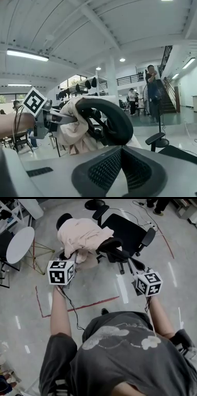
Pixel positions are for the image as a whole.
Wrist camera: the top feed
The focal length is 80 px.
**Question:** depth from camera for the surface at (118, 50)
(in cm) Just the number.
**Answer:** 220.4

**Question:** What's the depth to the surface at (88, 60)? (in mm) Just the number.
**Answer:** 3037

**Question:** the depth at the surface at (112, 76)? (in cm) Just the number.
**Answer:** 238.2

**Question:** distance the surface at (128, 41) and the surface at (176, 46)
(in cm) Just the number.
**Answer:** 178.4

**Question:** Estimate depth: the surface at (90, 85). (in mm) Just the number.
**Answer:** 2255

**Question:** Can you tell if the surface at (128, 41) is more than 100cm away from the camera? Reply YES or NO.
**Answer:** YES

